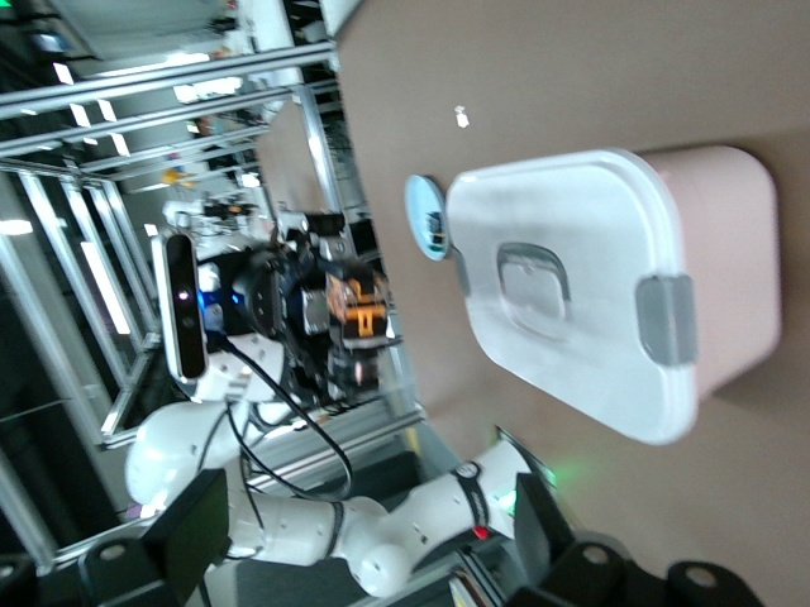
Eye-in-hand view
**Question:** how much do we shift the wrist sideways to center the fingers on the white container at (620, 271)
In metres, please.
**Answer:** right by 0.164

**Question:** Based on the wrist camera, what up or down move of the end effector aligns it with the white container? In metres, please.
**Answer:** up by 0.062

**Question:** What advance is still needed to bring the fingertips level with the white container? In metres, please.
**Answer:** 0.191

